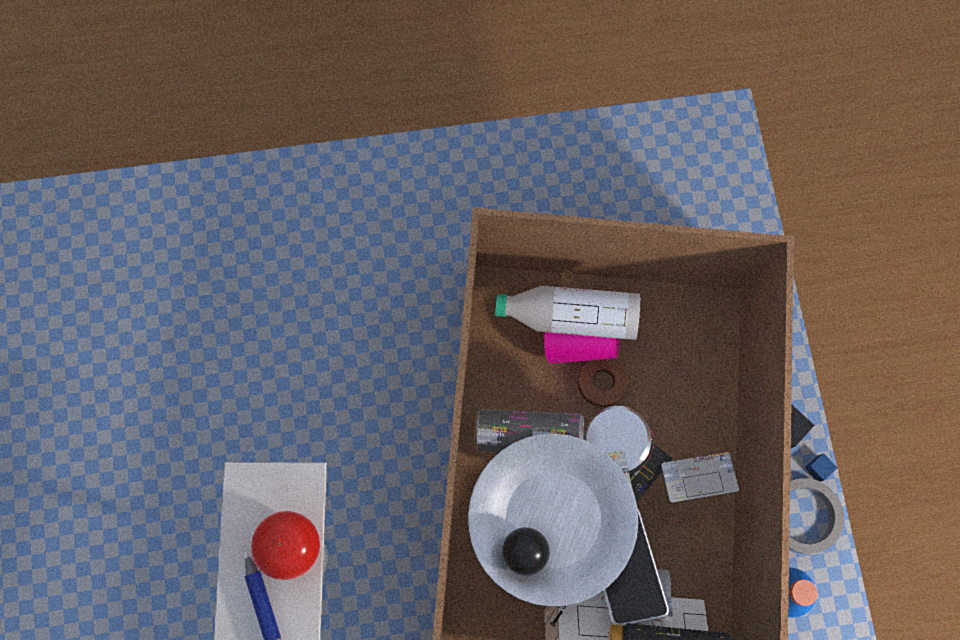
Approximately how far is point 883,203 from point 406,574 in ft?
4.664

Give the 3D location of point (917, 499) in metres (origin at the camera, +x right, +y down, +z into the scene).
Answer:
(0.881, 0.361, 2.107)

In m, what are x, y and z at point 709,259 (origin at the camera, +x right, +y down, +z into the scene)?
(0.305, -0.080, 1.390)

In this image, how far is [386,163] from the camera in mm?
1544

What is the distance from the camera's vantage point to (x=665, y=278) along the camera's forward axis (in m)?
1.490

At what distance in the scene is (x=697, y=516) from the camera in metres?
1.428

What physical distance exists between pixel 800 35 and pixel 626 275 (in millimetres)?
1153

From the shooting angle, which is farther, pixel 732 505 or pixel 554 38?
pixel 554 38

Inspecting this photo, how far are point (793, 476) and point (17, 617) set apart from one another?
3.478ft

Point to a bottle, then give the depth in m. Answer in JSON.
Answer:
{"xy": [574, 311], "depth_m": 1.354}

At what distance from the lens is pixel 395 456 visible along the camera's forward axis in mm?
1441

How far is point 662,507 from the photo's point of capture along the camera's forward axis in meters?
1.430

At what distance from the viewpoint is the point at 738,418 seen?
4.774 feet

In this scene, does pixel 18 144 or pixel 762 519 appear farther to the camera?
pixel 18 144

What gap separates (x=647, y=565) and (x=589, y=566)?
78mm

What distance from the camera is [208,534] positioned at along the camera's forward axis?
141.0 centimetres

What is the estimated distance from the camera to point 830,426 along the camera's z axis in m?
2.138

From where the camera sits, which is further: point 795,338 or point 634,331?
point 795,338
